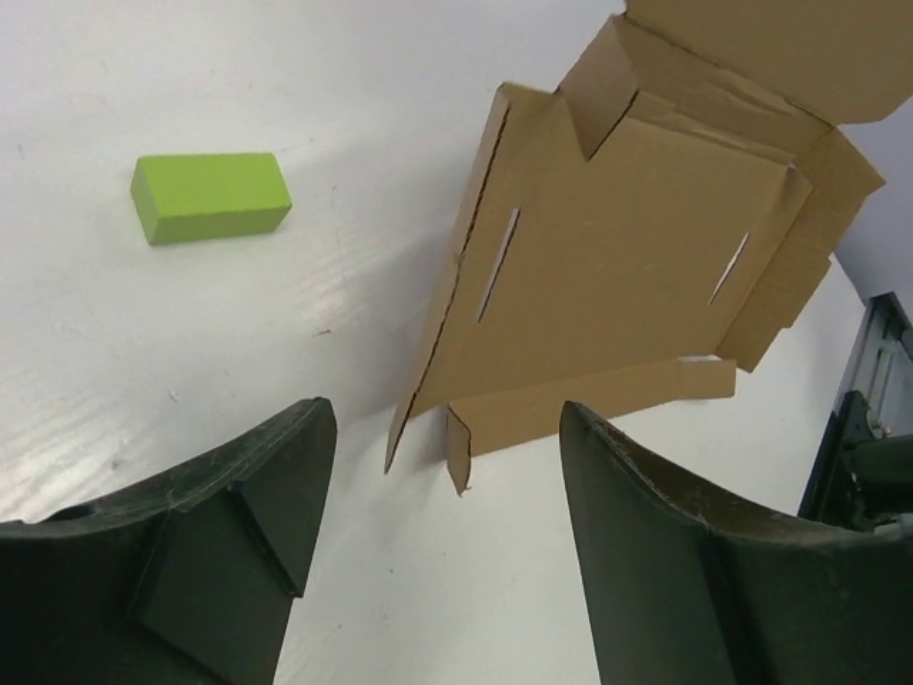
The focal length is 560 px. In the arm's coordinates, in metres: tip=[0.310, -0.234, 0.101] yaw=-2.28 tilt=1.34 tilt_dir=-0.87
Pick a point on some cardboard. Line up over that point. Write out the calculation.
Cardboard: pixel (658, 210)
Spot straight below the gripper: (318, 465)
Gap right in the picture ≈ 0.119 m
Gap up in the picture ≈ 0.121 m
Picture right, in the arm's axes = (cos(yaw), sin(yaw)) = (cos(-2.28), sin(-2.28)) = (-0.651, -0.759)
Picture up, in the arm's axes = (-sin(yaw), cos(yaw)) = (0.759, -0.651)
Move = gap right × picture right + gap up × picture up = 0.119 × (-0.651, -0.759) + 0.121 × (0.759, -0.651) = (0.014, -0.169) m
New position = tip + move = (0.310, -0.234) + (0.014, -0.169) = (0.324, -0.403) m
Distance to move = √(0.014² + (-0.169)²) = 0.170 m
Lined up before the move (within 0.02 m)? 0.170 ≥ 0.02, so no
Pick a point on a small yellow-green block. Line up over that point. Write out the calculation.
Small yellow-green block: pixel (189, 196)
Spot straight below the gripper: (318, 465)
Gap right in the picture ≈ -0.069 m
Gap up in the picture ≈ 0.085 m
Picture right, in the arm's axes = (cos(yaw), sin(yaw)) = (cos(-2.28), sin(-2.28)) = (-0.651, -0.759)
Picture up, in the arm's axes = (-sin(yaw), cos(yaw)) = (0.759, -0.651)
Move = gap right × picture right + gap up × picture up = -0.069 × (-0.651, -0.759) + 0.085 × (0.759, -0.651) = (0.109, -0.003) m
New position = tip + move = (0.310, -0.234) + (0.109, -0.003) = (0.419, -0.237) m
Distance to move = √(0.109² + (-0.003)²) = 0.109 m
Lined up before the move (within 0.02 m)? 0.109 ≥ 0.02, so no
